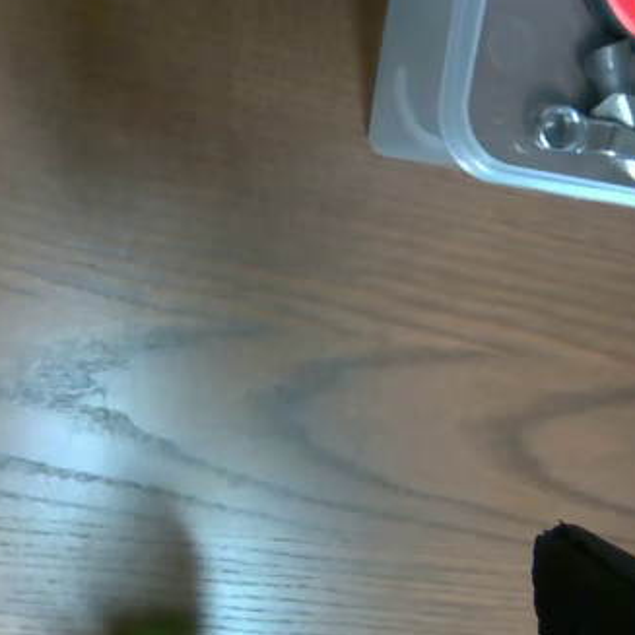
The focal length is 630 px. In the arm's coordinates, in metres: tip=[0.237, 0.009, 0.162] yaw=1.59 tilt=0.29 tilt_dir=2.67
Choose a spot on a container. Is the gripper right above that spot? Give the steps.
Container: pixel (474, 33)
Going straight down, the gripper lands at: (170, 332)
Gap right in the picture ~ 0.074 m
Gap up in the picture ~ 0.097 m
Picture right, in the arm's axes = (cos(yaw), sin(yaw)) = (cos(1.59), sin(1.59)) = (-0.019, 1.000)
Picture up, in the arm's axes = (-sin(yaw), cos(yaw)) = (-1.000, -0.019)
Move = gap right * picture right + gap up * picture up = 0.074 * (-0.019, 1.000) + 0.097 * (-1.000, -0.019) = (-0.098, 0.072) m
Target = tip + move = (0.237, 0.009) + (-0.098, 0.072) = (0.139, 0.081) m
Length of the move = sqrt((-0.098)**2 + 0.072**2) = 0.122 m
Lined up (within 0.02 m)? 0.122 >= 0.02, so no
